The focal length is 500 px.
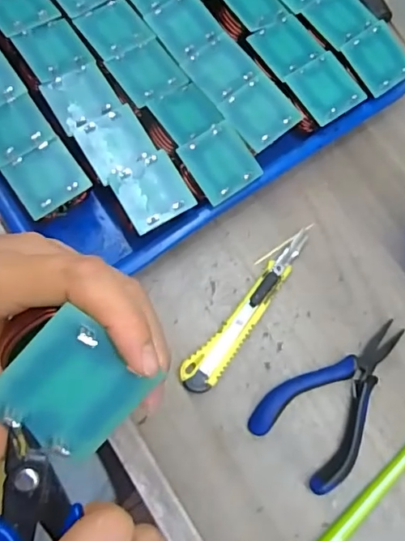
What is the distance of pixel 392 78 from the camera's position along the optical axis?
0.368 m

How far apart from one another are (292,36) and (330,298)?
8.03 inches

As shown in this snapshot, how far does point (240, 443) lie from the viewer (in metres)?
0.353

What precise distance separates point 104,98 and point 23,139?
64 mm

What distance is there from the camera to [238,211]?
38.9 centimetres

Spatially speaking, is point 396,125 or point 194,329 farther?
point 396,125

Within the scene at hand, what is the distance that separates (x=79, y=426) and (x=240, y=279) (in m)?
0.215

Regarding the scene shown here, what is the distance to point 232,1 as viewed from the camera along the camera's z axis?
38.1cm

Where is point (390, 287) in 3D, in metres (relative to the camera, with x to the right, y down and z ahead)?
(0.141, 0.012, 0.376)

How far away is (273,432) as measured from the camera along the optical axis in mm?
353

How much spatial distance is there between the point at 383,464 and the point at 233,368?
11.9 centimetres

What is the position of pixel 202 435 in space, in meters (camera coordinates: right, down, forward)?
(0.001, 0.113, 0.356)

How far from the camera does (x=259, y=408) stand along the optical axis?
35.4 cm

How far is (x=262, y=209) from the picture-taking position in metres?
0.391

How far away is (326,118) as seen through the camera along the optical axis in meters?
0.358

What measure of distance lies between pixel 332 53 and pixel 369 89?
0.129ft

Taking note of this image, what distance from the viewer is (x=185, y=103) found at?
35.9 cm

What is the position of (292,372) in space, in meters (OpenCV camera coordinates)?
(0.065, 0.071, 0.362)

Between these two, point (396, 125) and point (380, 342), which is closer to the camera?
point (380, 342)

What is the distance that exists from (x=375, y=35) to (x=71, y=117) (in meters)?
0.237
